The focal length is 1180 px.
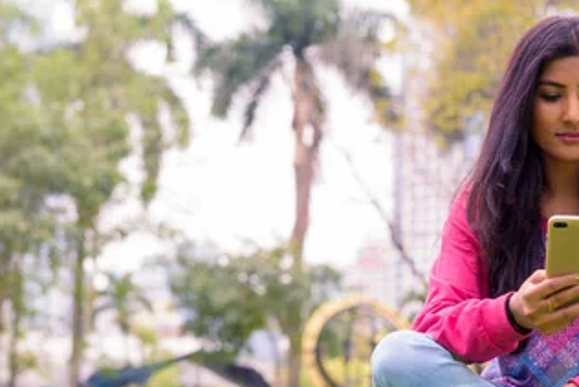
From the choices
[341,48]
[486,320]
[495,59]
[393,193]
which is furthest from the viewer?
[341,48]

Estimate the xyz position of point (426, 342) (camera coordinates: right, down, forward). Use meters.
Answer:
(0.36, 0.39, 3.07)

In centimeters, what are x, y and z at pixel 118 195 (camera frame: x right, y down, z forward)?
(-327, 3, 2282)

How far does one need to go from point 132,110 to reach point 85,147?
3520mm

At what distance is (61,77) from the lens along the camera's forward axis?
23.0m

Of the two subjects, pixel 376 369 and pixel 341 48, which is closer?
pixel 376 369

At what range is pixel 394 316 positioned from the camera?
22798 millimetres

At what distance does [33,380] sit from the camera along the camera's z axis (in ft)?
147

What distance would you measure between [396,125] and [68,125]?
5717mm

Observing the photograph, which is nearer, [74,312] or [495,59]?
[495,59]

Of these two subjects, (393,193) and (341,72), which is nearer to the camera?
(393,193)

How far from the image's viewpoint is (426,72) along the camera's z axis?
1803 cm

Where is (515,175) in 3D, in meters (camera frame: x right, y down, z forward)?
(0.66, -0.05, 3.45)

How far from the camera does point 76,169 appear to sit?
20.1m

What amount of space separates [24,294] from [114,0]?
6.61m

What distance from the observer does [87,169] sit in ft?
66.0

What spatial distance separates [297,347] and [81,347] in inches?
187

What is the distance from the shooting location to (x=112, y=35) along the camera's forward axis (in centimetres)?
2439

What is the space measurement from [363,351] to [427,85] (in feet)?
22.7

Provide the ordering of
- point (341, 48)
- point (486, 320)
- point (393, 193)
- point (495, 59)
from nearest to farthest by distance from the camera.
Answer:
1. point (486, 320)
2. point (495, 59)
3. point (393, 193)
4. point (341, 48)

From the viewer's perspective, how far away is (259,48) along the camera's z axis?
90.2 ft

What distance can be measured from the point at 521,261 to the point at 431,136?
15516 mm

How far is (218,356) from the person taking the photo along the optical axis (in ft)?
82.1
